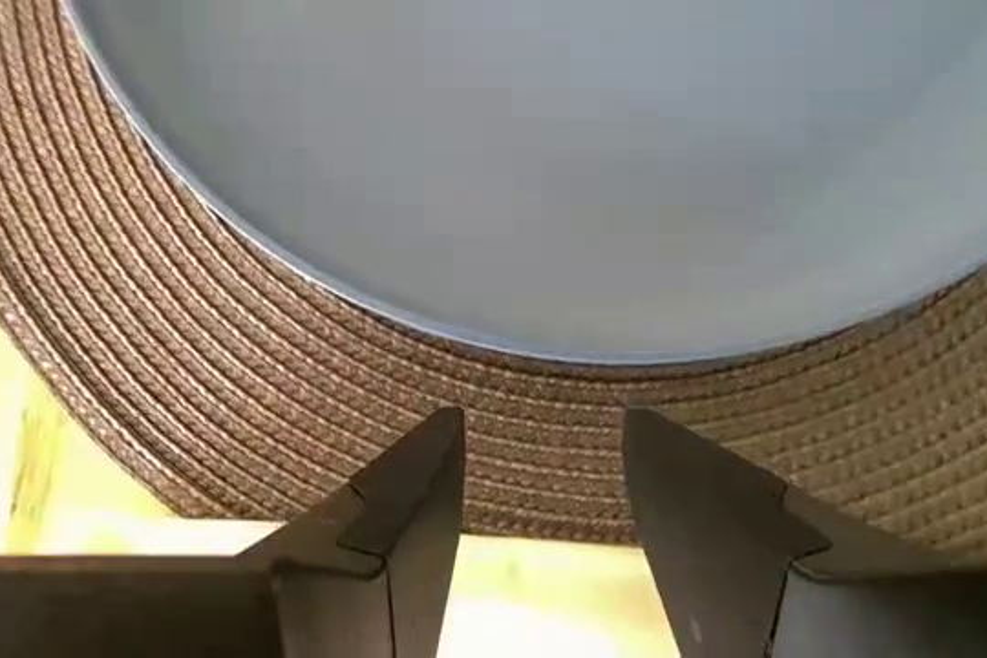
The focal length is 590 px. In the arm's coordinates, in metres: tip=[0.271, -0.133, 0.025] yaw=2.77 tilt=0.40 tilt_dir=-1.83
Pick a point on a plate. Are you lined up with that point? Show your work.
Plate: pixel (635, 181)
Spot straight below the gripper: (535, 419)
Gap right in the image: about 0.024 m
Gap up in the image: about 0.058 m
Image right, in the arm's axes = (cos(yaw), sin(yaw)) = (cos(2.77), sin(2.77)) = (-0.932, 0.363)
Image up, in the arm's axes = (-sin(yaw), cos(yaw)) = (-0.363, -0.932)
Move = gap right * image right + gap up * image up = 0.024 * (-0.932, 0.363) + 0.058 * (-0.363, -0.932) = (-0.043, -0.045) m
Goal = tip + move = (0.271, -0.133) + (-0.043, -0.045) = (0.228, -0.178) m
Distance to move = sqrt((-0.043)^2 + (-0.045)^2) = 0.062 m
Lined up (within 0.02 m)? 0.062 >= 0.02, so no
